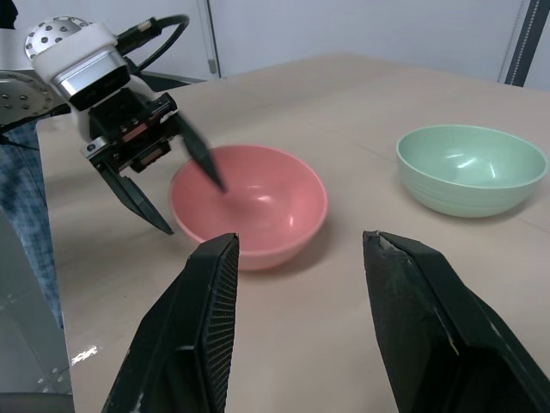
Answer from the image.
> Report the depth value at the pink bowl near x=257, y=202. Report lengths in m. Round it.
0.34 m
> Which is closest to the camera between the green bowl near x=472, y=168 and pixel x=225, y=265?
Pixel x=225, y=265
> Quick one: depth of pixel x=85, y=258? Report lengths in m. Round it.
0.32 m
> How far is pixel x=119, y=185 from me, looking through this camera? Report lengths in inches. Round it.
10 in
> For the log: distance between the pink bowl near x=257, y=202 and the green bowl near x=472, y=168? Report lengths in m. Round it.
0.24 m
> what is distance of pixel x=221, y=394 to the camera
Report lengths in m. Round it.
0.07 m
